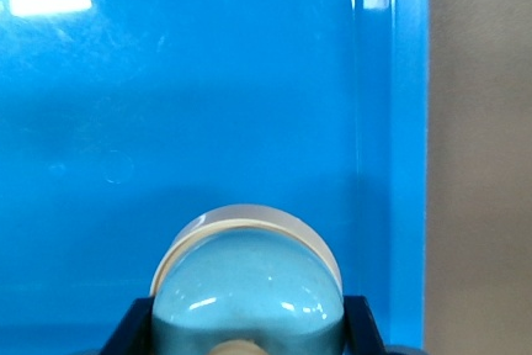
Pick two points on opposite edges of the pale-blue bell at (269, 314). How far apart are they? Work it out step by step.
Physical size ≈ 5.5 cm
Opposite edges: (151, 319), (343, 311)
Size in pixels = √((343 − 151)² + (319 − 311)²) = 192 px
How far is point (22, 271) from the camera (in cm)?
23.9
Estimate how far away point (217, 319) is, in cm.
12.5
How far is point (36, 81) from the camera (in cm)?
21.7
